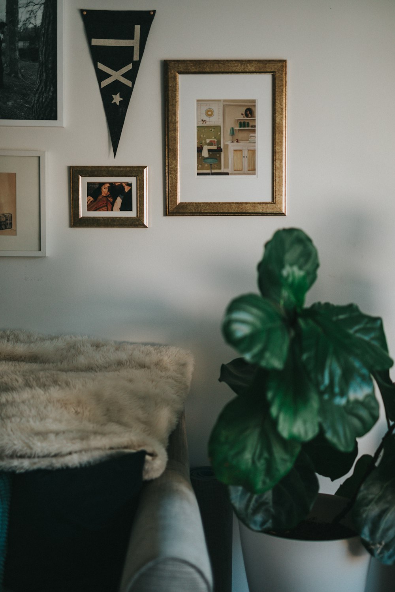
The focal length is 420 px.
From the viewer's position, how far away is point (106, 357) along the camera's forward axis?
137 centimetres

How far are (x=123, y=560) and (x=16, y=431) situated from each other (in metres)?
0.37

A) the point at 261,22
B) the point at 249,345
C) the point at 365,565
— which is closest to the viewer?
the point at 249,345

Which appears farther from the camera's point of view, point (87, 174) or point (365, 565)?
point (87, 174)

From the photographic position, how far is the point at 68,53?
154 cm

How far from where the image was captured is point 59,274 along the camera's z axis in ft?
5.20

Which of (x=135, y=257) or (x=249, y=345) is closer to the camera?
(x=249, y=345)

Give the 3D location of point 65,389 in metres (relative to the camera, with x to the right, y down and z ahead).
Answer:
(-0.35, 0.24, 1.11)

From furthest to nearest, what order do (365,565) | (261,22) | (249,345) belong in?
(261,22) → (365,565) → (249,345)

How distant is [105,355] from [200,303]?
411 mm

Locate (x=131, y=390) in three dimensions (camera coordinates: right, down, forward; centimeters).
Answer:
(-18, 26, 117)

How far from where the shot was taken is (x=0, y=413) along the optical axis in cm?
102

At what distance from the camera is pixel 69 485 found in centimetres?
90

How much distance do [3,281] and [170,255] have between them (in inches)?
24.9

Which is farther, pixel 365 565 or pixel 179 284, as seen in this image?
pixel 179 284

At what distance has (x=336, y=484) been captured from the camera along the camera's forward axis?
1.56m

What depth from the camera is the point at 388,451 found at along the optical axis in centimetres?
104

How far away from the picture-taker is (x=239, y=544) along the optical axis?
5.11 ft

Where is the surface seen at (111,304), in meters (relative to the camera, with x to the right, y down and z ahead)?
(-0.32, 0.03, 1.59)

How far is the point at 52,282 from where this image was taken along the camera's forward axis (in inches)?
62.4

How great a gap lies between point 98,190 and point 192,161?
0.36 metres

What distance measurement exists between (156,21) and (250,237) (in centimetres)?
85

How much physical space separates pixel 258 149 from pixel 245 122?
0.11 metres
